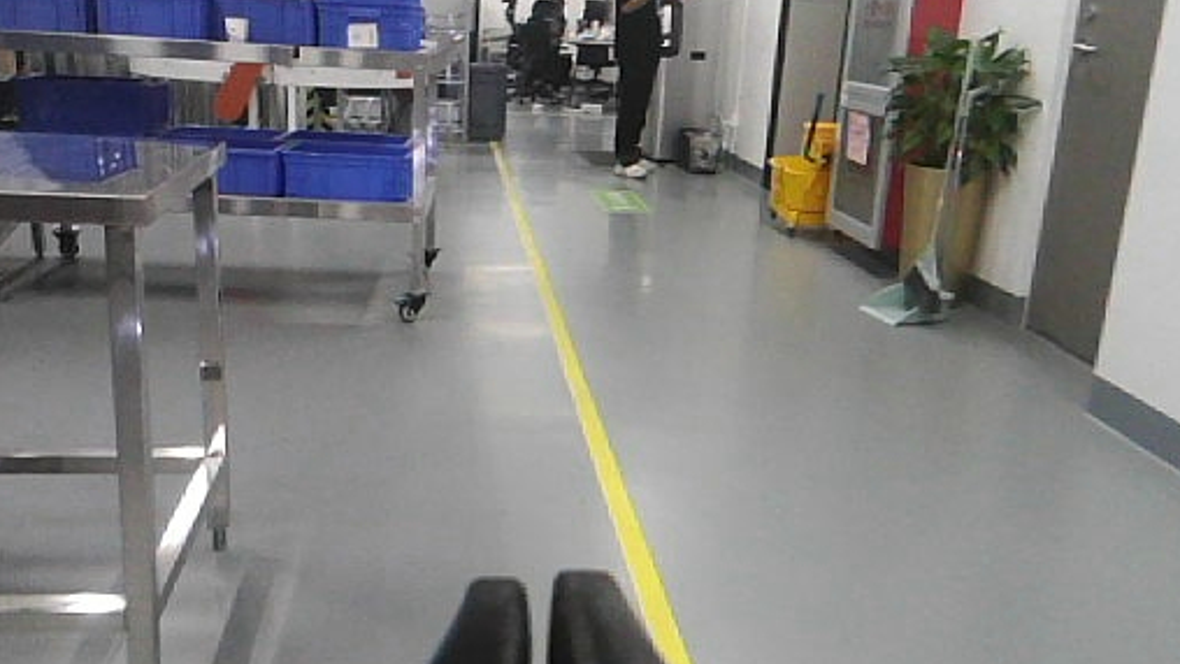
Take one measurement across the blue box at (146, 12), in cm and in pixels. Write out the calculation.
True size ≈ 37.3 cm
Edges: (95, 11), (211, 14)
Apparent size = √((211 - 95)² + (14 - 11)²) = 116 px
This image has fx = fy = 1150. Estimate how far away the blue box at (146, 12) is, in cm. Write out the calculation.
Depth = focal length × true size / apparent size = 1150 × 37.3 / 116 = 369.8 cm
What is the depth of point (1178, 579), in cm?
230.5
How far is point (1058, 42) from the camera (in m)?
3.960
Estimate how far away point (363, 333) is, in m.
3.632
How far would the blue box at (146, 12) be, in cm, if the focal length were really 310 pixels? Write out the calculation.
Depth = focal length × true size / apparent size = 310 × 37.3 / 116 = 99.7 cm
